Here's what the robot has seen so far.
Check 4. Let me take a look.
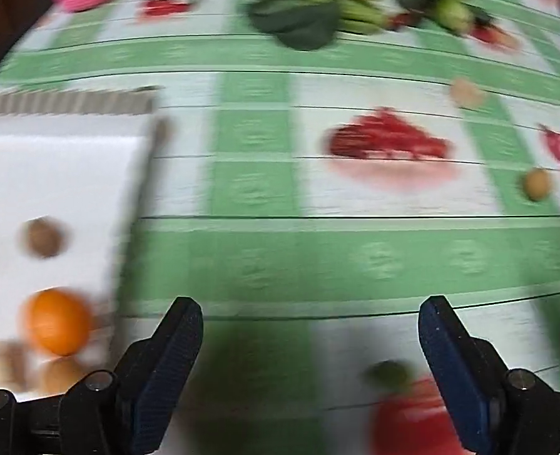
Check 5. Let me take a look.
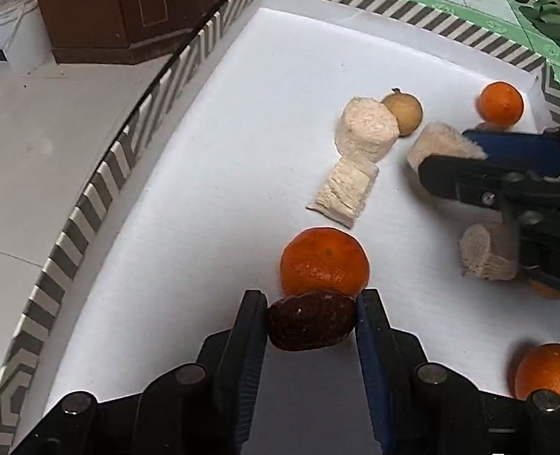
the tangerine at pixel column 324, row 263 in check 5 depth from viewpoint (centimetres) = 12.9
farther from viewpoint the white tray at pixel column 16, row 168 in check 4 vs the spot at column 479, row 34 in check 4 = spot at column 479, row 34 in check 4
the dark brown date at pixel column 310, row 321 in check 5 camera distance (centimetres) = 11.5
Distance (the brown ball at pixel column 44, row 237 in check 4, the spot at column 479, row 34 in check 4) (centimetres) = 47.9
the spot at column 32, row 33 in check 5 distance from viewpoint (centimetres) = 125.5
